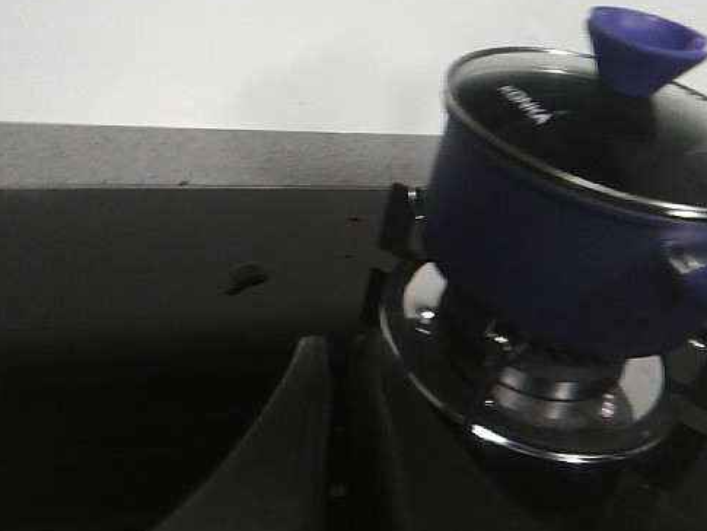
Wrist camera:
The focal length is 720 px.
Side offset from my fingertips to the pot at (564,231)?
[1] right by 9.4cm [2] left by 9.4cm
1
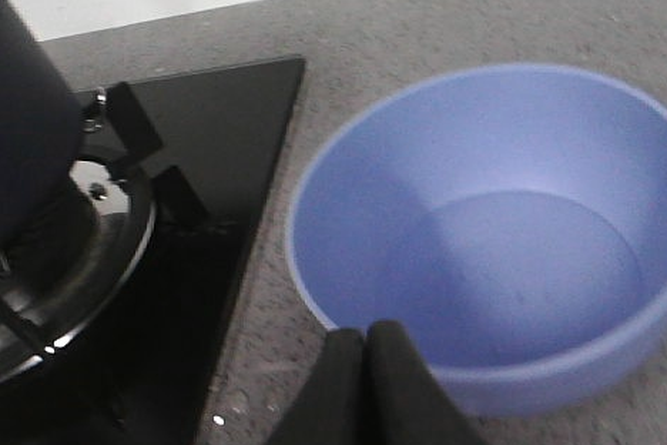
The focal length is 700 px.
Side offset from my fingertips to the light blue bowl at (506,231)?
[1] right by 6.4cm [2] left by 6.4cm
1
